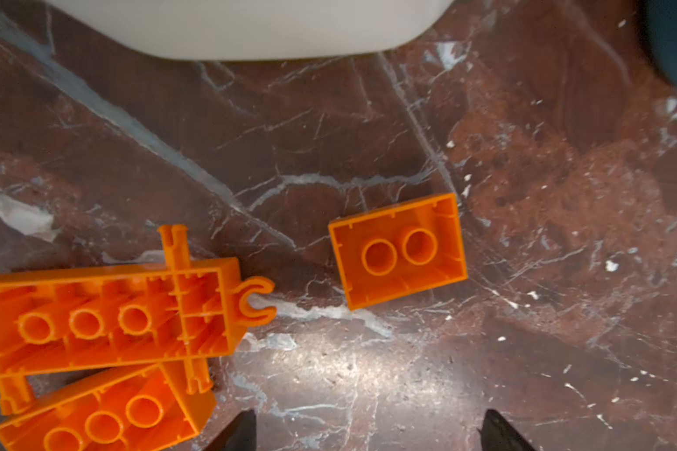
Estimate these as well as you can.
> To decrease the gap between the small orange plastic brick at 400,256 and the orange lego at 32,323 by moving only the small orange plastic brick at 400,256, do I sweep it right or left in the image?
left
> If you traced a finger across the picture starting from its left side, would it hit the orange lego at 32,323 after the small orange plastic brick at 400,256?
no
